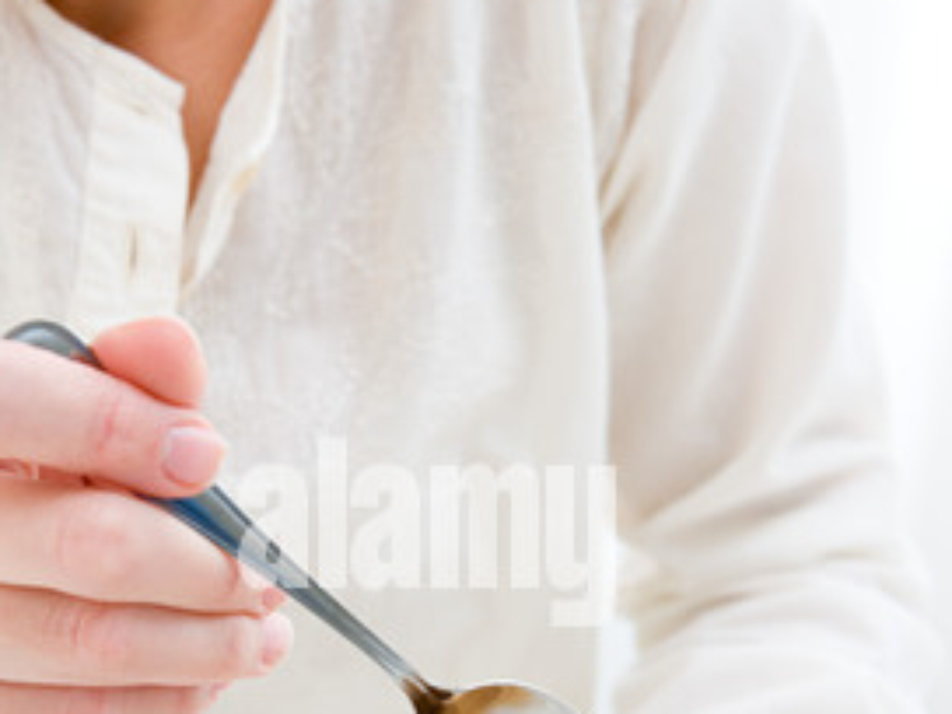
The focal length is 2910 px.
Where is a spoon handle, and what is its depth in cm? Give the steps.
Pixel: (246, 537)
Opposite edges: (22, 327), (421, 701)
Size in pixels = sqrt((421 - 22)**2 + (701 - 327)**2) = 547 px
True size ~ 10.9 cm
Depth = focal length * true size / size in pixels = 2910 * 10.9 / 547 = 58.0 cm
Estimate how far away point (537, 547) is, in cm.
86.1
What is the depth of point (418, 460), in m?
0.819
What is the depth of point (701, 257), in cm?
84.9
